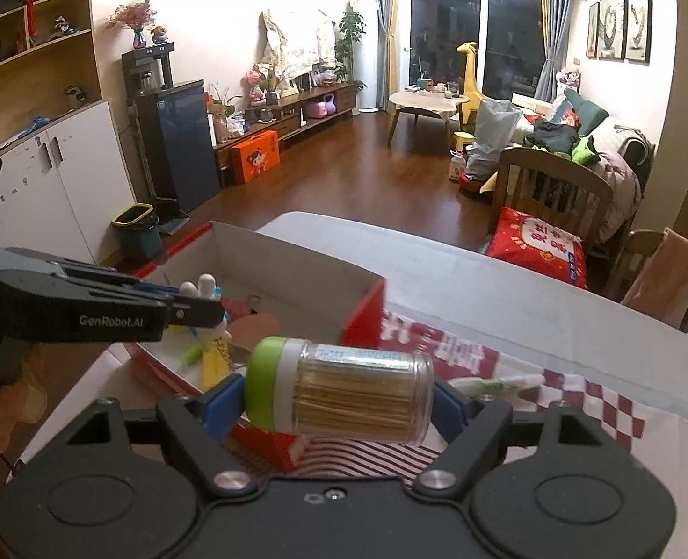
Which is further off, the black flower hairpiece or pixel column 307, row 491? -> Not in frame
Calculate the distance from pixel column 598, row 250 to pixel column 184, row 80. No need to be exact. -> 3.0 m
Let me check the distance from the green lid at pixel column 262, row 383 to pixel column 461, row 143. No need to be exact. -> 3.4 m
